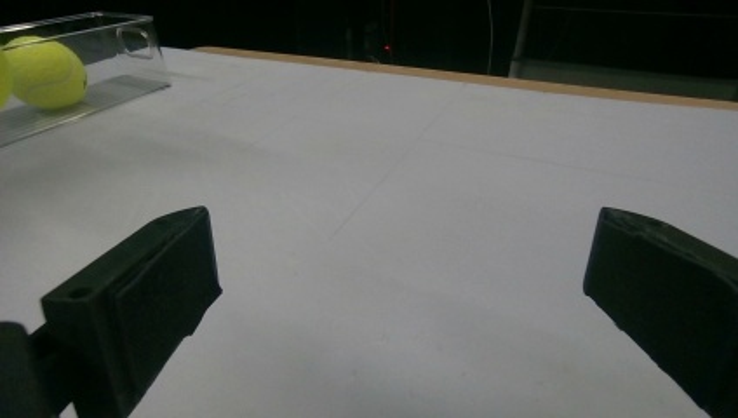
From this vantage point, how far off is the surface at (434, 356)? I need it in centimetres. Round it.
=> 15
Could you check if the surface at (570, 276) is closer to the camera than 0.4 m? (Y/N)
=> Y
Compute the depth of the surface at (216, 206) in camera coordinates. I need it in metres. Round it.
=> 0.24
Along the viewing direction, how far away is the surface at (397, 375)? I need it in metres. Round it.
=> 0.14
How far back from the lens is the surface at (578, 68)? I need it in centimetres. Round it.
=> 137
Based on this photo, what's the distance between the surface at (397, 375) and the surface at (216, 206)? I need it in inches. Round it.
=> 6
